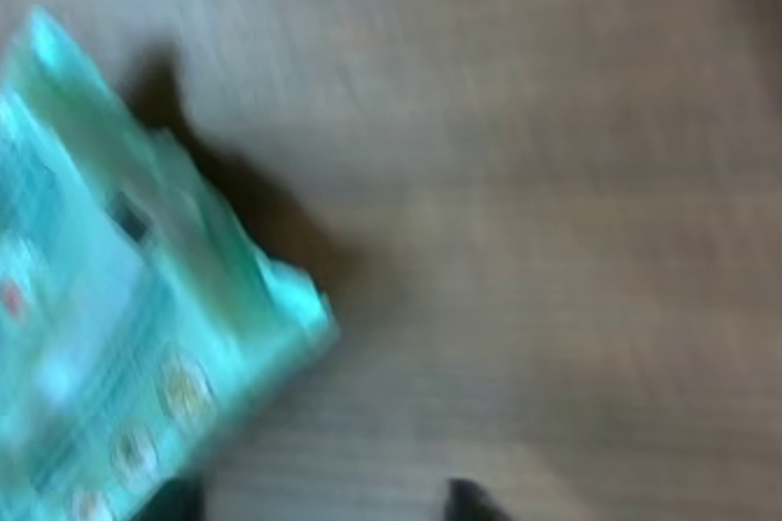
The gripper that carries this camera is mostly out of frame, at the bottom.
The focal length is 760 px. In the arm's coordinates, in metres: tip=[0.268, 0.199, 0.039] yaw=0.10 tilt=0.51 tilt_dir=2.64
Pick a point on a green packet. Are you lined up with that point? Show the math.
Green packet: pixel (108, 328)
Spot straight below the gripper: (438, 386)
Offset right in the picture: about -0.056 m
Offset up in the picture: about 0.011 m
Picture right, in the arm's axes = (cos(yaw), sin(yaw)) = (cos(0.10), sin(0.10)) = (0.995, 0.100)
Picture up, in the arm's axes = (-sin(yaw), cos(yaw)) = (-0.100, 0.995)
Move = offset right * picture right + offset up * picture up = -0.056 * (0.995, 0.100) + 0.011 * (-0.100, 0.995) = (-0.057, 0.005) m
Target = tip + move = (0.268, 0.199) + (-0.057, 0.005) = (0.211, 0.204) m
Length of the move = sqrt((-0.057)^2 + 0.005^2) = 0.057 m
Lined up (within 0.02 m)? 0.057 >= 0.02, so no
